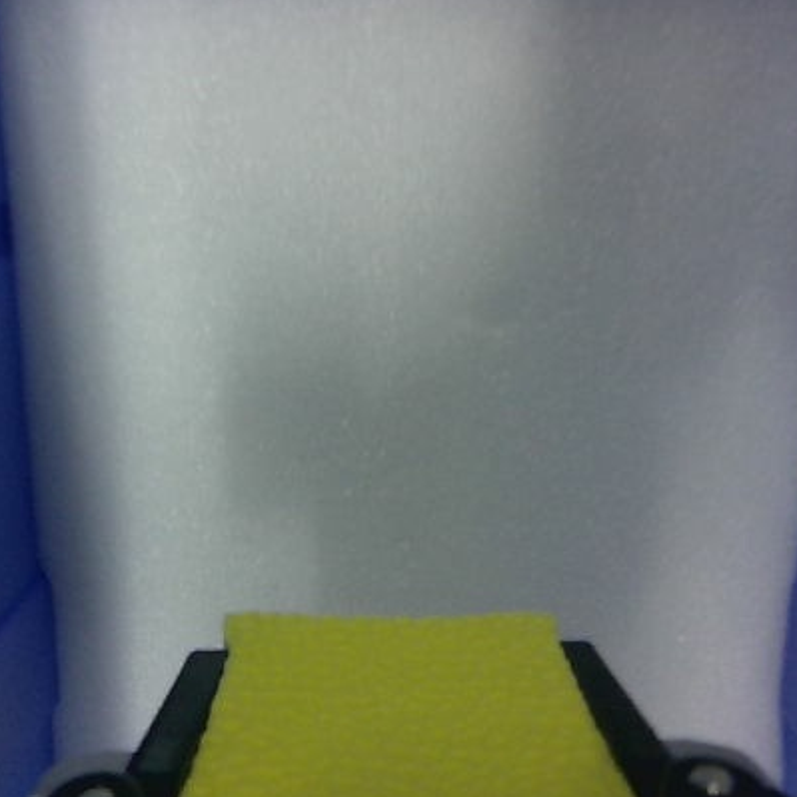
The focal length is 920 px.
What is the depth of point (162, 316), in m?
0.237
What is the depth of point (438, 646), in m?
0.142
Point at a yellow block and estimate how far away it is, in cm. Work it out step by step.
Position in the image: (388, 720)
Edges: (206, 727), (596, 727)
Apparent size = 596 − 206 = 390 px
Actual size ≈ 5.3 cm
Depth = focal length × actual size / apparent size = 920 × 5.3 / 390 = 12.5 cm
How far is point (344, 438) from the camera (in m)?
0.240
